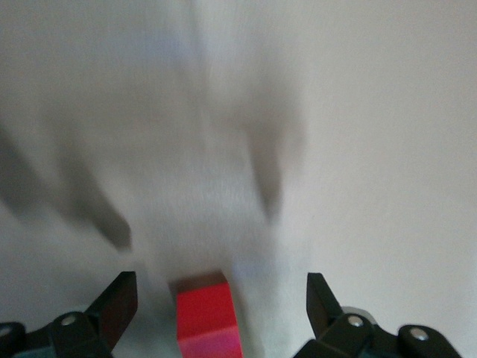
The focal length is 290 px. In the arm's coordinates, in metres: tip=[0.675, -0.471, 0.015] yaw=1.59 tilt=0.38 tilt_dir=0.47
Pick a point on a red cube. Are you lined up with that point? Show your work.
Red cube: pixel (206, 323)
Spot straight below the gripper: (218, 266)
Offset right in the picture ≈ -0.010 m
Offset up in the picture ≈ -0.011 m
Picture right, in the arm's axes = (cos(yaw), sin(yaw)) = (cos(1.59), sin(1.59)) = (-0.019, 1.000)
Picture up, in the arm's axes = (-sin(yaw), cos(yaw)) = (-1.000, -0.019)
Move = offset right × picture right + offset up × picture up = -0.010 × (-0.019, 1.000) + (-0.011) × (-1.000, -0.019) = (0.011, -0.010) m
Goal = tip + move = (0.675, -0.471) + (0.011, -0.010) = (0.686, -0.481) m
Distance to move = √(0.011² + (-0.010)²) = 0.015 m
Lined up (within 0.02 m)? 0.015 < 0.02, so yes
